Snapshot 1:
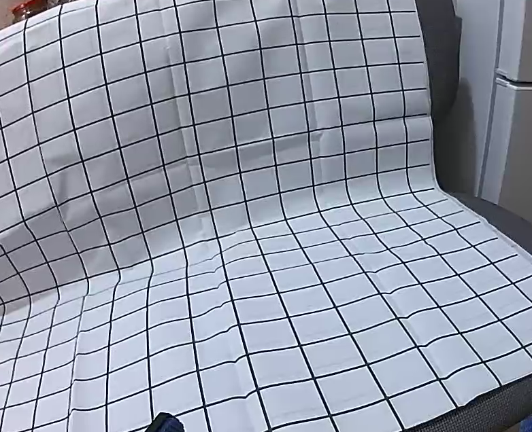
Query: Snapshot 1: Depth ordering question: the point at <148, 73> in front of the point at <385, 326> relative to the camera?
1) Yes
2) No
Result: 2)
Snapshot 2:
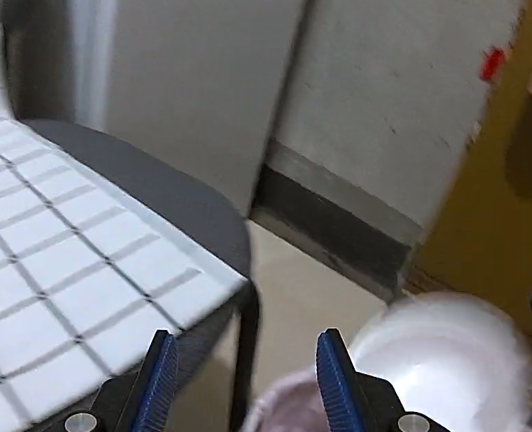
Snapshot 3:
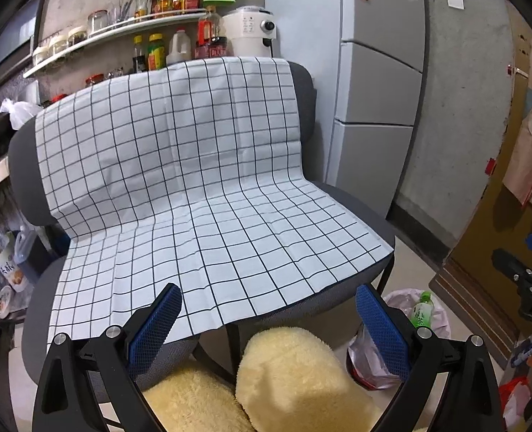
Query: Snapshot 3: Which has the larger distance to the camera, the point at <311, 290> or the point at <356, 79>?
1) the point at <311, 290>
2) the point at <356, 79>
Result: 2)
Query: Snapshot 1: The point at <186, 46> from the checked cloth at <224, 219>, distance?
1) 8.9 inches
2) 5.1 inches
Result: 1)
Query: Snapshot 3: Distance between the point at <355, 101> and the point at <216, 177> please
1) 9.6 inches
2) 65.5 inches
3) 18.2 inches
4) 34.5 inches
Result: 3)
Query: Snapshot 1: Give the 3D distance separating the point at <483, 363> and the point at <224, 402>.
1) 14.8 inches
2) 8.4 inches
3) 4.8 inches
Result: 2)
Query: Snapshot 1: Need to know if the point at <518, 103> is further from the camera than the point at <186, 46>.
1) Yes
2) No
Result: 1)
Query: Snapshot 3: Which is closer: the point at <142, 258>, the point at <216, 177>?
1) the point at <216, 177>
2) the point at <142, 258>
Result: 2)
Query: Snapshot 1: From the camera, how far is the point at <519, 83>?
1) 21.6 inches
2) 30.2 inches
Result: 1)
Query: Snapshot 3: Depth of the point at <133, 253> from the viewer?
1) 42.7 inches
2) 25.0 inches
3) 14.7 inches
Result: 3)
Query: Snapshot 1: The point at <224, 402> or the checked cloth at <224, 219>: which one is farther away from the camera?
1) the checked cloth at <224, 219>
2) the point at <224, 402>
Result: 1)
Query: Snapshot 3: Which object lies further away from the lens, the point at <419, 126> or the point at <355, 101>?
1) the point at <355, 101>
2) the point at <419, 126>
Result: 2)
